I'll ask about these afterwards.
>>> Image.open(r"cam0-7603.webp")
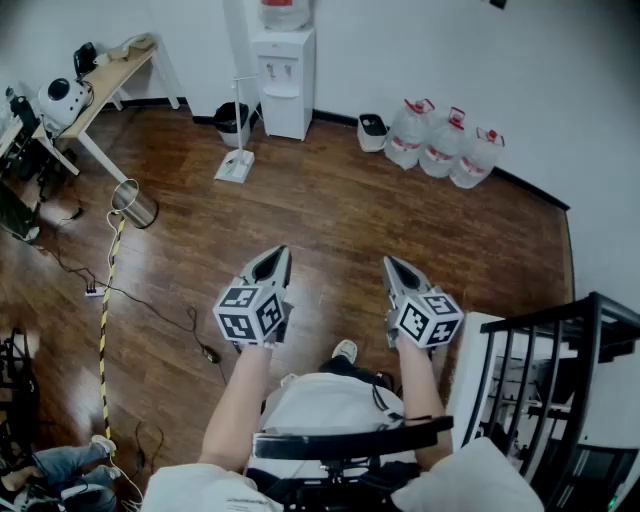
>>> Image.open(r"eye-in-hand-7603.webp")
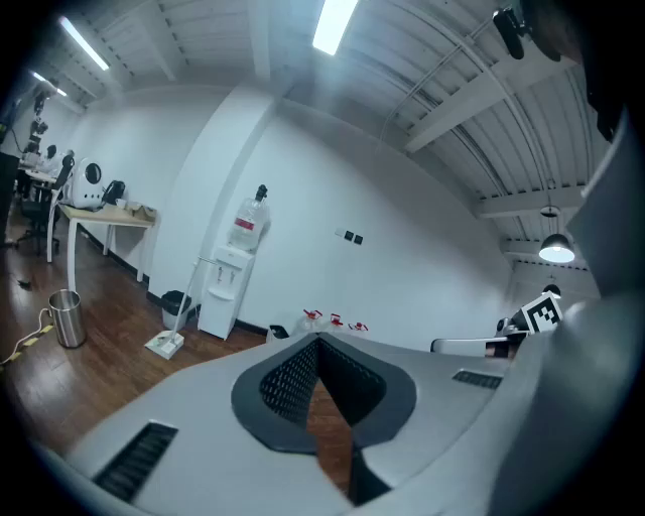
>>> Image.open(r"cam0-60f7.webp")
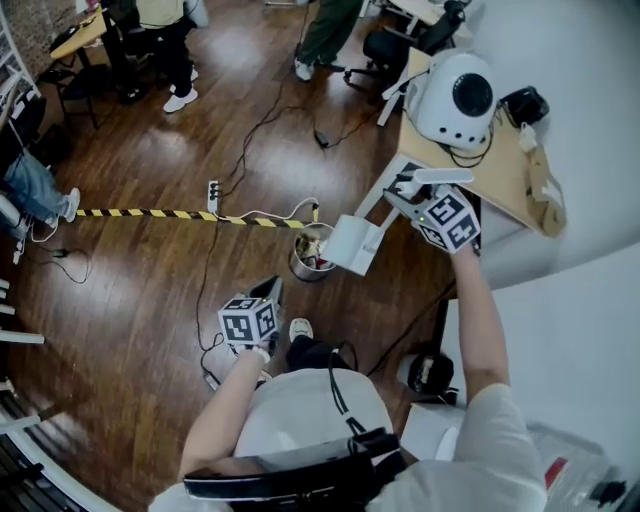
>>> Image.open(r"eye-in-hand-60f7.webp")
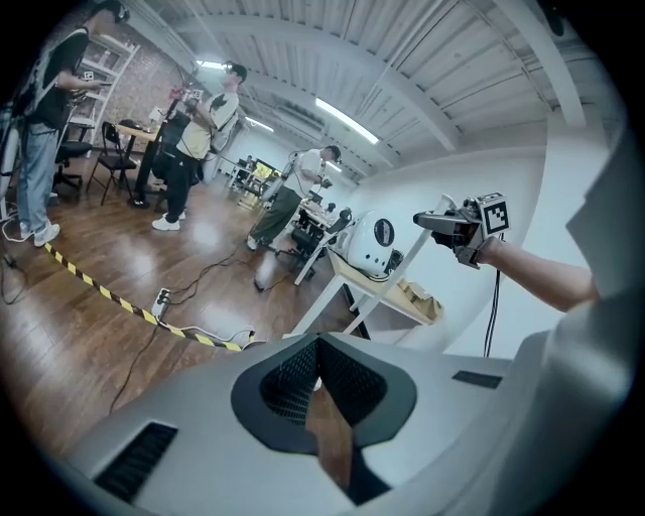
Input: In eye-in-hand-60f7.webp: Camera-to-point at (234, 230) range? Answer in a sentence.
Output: Its depth is about 211 centimeters.
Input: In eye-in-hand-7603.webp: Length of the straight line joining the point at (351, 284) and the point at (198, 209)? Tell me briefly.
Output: Best guess: 171 centimeters.
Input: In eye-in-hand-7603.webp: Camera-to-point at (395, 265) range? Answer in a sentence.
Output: Its depth is about 177 centimeters.
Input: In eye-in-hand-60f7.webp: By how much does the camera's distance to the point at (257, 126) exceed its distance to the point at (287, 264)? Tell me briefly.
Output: Roughly 191 centimeters.
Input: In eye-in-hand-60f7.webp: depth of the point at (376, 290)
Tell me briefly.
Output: 87 centimeters.
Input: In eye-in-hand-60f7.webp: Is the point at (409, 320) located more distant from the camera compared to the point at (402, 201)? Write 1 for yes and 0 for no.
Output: 0
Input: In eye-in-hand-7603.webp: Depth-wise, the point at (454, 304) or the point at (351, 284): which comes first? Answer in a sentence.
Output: The point at (351, 284) sits closer.
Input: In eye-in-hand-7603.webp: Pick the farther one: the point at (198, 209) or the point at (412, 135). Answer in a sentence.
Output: That's the point at (412, 135).
